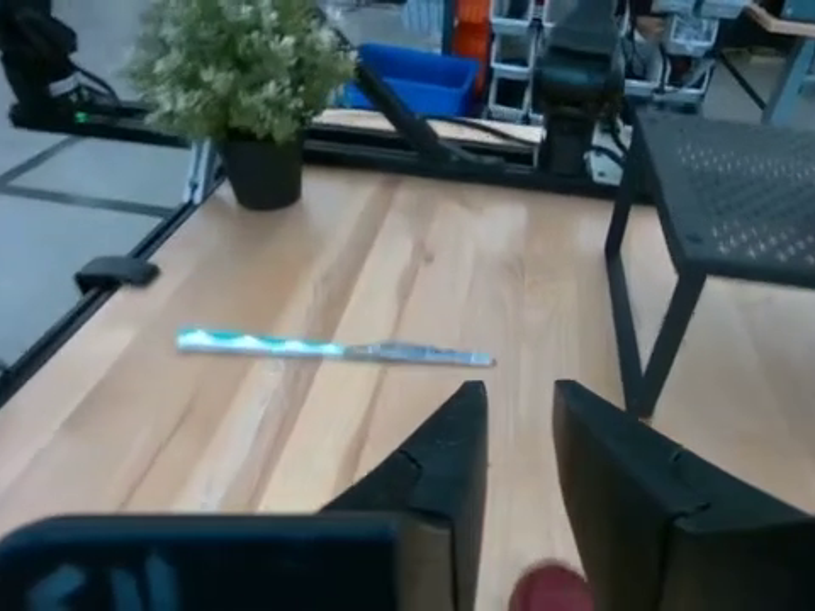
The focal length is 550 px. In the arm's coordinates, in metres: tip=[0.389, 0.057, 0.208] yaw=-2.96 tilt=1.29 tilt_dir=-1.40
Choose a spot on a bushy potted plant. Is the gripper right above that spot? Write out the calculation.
Bushy potted plant: at (241, 77)
Where the gripper would land: below the image
Gap right in the image ≈ -0.182 m
Gap up in the image ≈ 0.366 m
Image right, in the arm's axes = (cos(yaw), sin(yaw)) = (cos(-2.96), sin(-2.96)) = (-0.984, -0.181)
Image up, in the arm's axes = (-sin(yaw), cos(yaw)) = (0.181, -0.984)
Move = gap right × image right + gap up × image up = -0.182 × (-0.984, -0.181) + 0.366 × (0.181, -0.984) = (0.245, -0.327) m
Target = tip + move = (0.389, 0.057) + (0.245, -0.327) = (0.634, -0.270) m
Distance to move = √(0.245² + (-0.327)²) = 0.409 m
Lined up (within 0.02 m)? 0.409 ≥ 0.02, so no
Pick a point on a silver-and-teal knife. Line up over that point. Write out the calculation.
Silver-and-teal knife: at (335, 350)
Where the gripper would land: below the image
Gap right in the image ≈ -0.095 m
Gap up in the image ≈ 0.228 m
Image right, in the arm's axes = (cos(yaw), sin(yaw)) = (cos(-2.96), sin(-2.96)) = (-0.984, -0.181)
Image up, in the arm's axes = (-sin(yaw), cos(yaw)) = (0.181, -0.984)
Move = gap right × image right + gap up × image up = -0.095 × (-0.984, -0.181) + 0.228 × (0.181, -0.984) = (0.135, -0.207) m
Target = tip + move = (0.389, 0.057) + (0.135, -0.207) = (0.524, -0.150) m
Distance to move = √(0.135² + (-0.207)²) = 0.247 m
Lined up before moving (within 0.02 m)? 0.247 ≥ 0.02, so no
